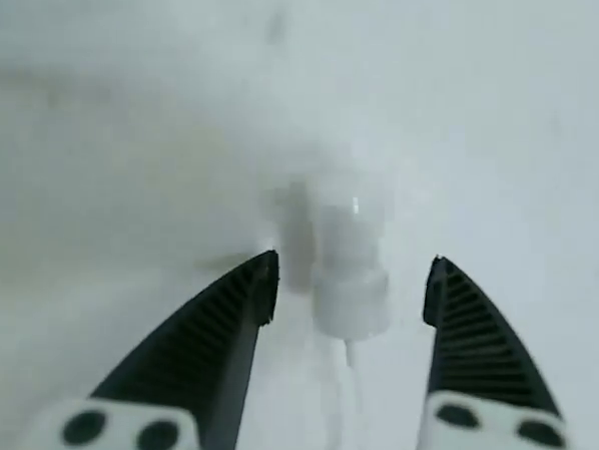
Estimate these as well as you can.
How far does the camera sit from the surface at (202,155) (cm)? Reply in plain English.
The range from the camera to the surface at (202,155) is 12.3 centimeters.

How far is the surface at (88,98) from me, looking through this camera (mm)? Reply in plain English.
From the viewpoint of this photo, the surface at (88,98) is 110 millimeters away.

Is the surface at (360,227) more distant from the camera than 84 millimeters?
Yes.

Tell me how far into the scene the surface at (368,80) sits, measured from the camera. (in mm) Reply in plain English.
From the lens, the surface at (368,80) is about 129 millimeters away.

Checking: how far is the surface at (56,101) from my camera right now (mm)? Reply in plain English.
Looking through the camera, the surface at (56,101) is about 108 millimeters away.

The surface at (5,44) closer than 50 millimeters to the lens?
No.

